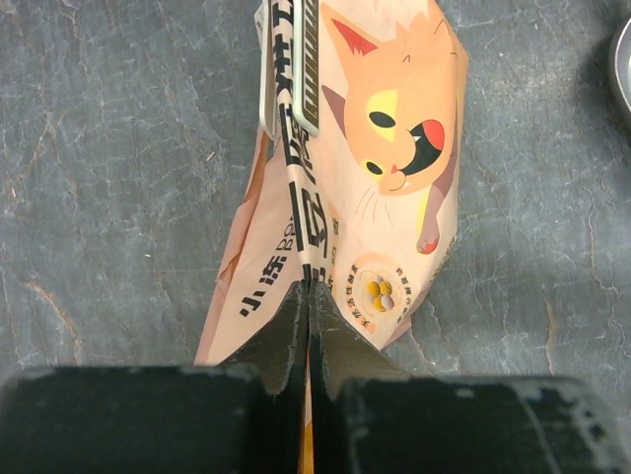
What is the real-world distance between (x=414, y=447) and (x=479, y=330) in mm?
298

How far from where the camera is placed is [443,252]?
22.9cm

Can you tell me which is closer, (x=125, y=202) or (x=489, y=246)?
(x=489, y=246)

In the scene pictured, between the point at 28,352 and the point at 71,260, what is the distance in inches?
4.52

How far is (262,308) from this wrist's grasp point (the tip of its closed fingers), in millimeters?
41

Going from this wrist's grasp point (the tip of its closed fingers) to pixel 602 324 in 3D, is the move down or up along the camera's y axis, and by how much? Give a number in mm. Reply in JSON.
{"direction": "down", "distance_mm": 39}

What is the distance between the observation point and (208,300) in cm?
36.2

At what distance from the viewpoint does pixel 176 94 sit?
1.156ft

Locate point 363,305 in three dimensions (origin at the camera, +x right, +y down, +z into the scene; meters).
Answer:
(0.021, 0.031, 0.191)

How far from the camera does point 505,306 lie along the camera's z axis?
11.70 inches

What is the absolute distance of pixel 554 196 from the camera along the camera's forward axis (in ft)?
0.925

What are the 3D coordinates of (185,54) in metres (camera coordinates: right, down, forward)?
(-0.106, -0.149, 0.347)

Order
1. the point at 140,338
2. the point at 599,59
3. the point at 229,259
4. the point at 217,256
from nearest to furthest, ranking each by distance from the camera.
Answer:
the point at 229,259, the point at 599,59, the point at 217,256, the point at 140,338

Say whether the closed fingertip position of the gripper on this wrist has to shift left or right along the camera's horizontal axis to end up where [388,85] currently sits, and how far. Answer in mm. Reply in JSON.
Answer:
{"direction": "right", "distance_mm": 38}

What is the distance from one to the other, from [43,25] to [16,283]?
0.813 ft

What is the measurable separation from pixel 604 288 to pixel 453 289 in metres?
0.096

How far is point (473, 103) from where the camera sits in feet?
0.954

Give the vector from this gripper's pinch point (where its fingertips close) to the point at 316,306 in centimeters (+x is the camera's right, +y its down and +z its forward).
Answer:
(0.2, 0.0, -3.1)

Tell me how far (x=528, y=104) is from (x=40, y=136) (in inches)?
16.36

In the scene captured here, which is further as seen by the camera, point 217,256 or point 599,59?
point 217,256

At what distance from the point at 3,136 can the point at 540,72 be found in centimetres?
46.9

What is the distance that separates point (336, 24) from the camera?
19.9cm

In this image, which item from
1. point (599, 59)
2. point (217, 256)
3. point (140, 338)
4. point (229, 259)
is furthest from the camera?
point (140, 338)

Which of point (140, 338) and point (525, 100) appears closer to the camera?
point (525, 100)

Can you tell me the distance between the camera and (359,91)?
206 millimetres

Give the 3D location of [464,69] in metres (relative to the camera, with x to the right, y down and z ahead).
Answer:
(0.085, -0.095, 0.242)

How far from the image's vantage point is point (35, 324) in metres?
0.420
